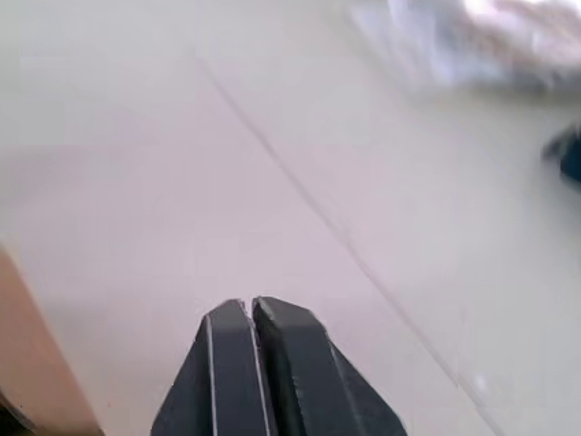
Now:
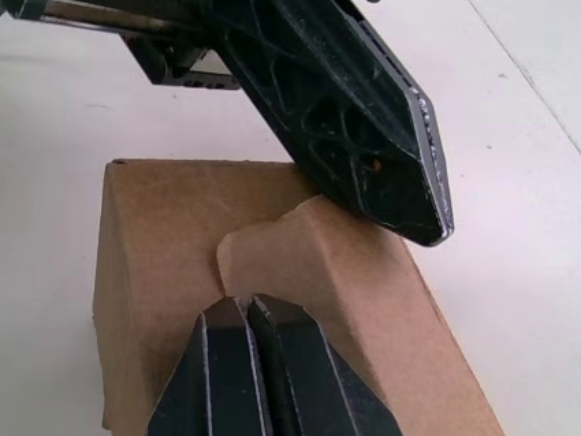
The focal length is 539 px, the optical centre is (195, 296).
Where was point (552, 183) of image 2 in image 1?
[290, 222]
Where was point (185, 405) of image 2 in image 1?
on the gripper
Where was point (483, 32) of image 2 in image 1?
[225, 98]
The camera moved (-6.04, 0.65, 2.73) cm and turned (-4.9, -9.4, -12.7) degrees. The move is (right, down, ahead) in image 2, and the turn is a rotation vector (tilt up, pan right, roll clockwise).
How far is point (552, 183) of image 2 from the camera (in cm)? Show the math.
In image 1: (290, 222)
Lens distortion: too large to triangulate
Estimated depth ≈ 25.3 cm
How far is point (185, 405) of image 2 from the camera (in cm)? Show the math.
In image 1: it moves with the camera, so can't triangulate
Estimated depth ≈ 6.6 cm
